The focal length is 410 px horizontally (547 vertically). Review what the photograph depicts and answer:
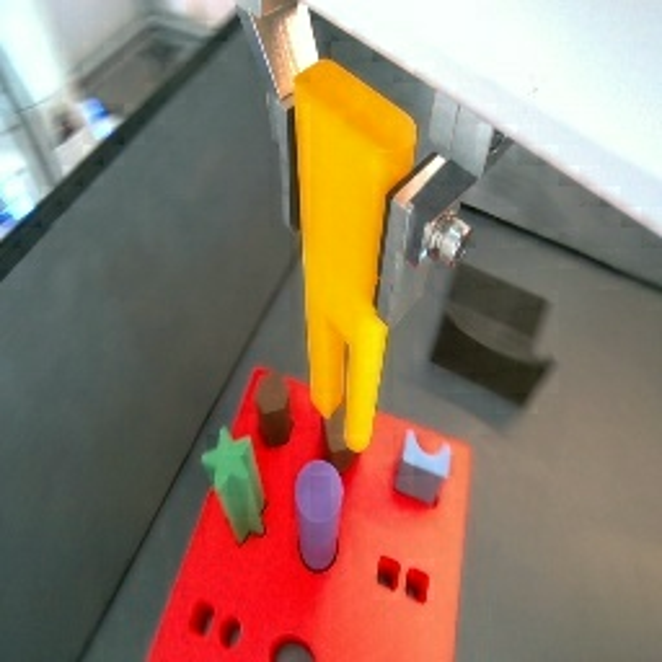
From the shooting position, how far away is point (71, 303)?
14.46 inches

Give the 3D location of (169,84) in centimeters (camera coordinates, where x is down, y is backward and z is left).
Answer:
(-22.0, -47.1, 18.1)

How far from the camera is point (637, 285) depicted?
56.0cm

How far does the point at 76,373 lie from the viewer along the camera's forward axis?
365mm

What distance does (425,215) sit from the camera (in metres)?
0.10

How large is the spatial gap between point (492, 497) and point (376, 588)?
0.16 metres

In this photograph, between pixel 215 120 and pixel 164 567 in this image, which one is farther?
pixel 215 120

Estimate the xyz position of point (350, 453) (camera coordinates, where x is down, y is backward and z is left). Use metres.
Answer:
(0.079, -0.356, -0.024)

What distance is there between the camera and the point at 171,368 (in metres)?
0.43

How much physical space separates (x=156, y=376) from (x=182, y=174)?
17.3cm

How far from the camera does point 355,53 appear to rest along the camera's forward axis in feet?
2.12

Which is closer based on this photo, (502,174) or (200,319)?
(200,319)

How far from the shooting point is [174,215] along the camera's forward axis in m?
0.45

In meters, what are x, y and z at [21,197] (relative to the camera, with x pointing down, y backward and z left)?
(-0.125, -0.491, 0.369)

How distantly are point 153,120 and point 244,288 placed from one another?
0.17 metres

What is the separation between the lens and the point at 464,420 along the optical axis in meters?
0.47

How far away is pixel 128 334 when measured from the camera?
1.313ft

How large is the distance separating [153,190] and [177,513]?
0.26 m

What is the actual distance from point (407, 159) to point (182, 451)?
0.39 meters

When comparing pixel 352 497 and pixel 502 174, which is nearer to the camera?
pixel 352 497

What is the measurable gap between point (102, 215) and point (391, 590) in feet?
1.24

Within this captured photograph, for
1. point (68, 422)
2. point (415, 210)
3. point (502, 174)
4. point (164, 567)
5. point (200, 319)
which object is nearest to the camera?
point (415, 210)

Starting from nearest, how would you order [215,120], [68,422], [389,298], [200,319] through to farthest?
[389,298] < [68,422] < [200,319] < [215,120]
